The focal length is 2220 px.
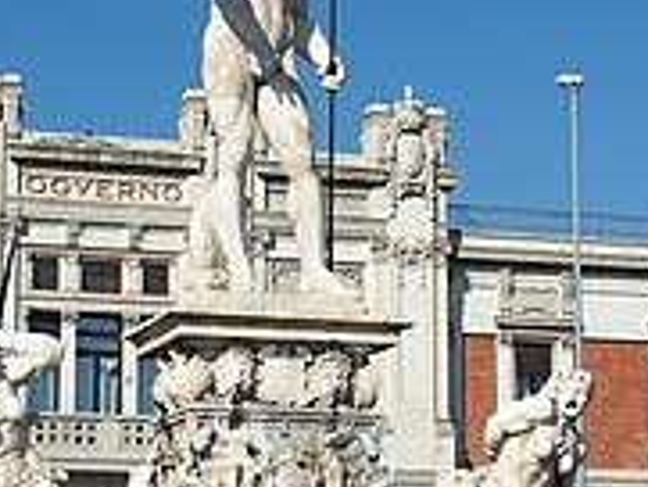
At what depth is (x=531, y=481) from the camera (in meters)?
15.2

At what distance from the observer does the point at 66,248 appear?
163 feet

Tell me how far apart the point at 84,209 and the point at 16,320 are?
2.95 metres

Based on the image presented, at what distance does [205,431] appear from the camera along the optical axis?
49.6ft

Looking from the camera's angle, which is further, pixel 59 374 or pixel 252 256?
pixel 59 374

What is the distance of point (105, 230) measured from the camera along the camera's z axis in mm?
49924

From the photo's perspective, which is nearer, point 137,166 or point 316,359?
point 316,359

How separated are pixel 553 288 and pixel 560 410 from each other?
125 ft

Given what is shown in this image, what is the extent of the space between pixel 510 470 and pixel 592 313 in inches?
1524

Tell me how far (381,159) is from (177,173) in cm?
496

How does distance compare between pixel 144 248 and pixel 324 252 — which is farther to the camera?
pixel 144 248

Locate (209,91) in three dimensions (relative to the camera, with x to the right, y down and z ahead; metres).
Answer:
(-0.85, -1.12, 16.47)

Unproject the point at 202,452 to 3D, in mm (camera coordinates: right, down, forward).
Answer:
(-825, 1419, 15025)

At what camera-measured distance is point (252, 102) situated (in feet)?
54.1

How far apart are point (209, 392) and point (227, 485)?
74 cm

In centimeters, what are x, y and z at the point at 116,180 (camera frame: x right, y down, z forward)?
(-469, -142, 5018)

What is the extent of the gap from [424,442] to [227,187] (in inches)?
1369

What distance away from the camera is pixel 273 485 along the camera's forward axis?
48.9 feet

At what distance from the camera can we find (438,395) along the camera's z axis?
51068 mm

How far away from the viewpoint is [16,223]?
4902cm

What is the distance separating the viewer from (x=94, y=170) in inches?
1972
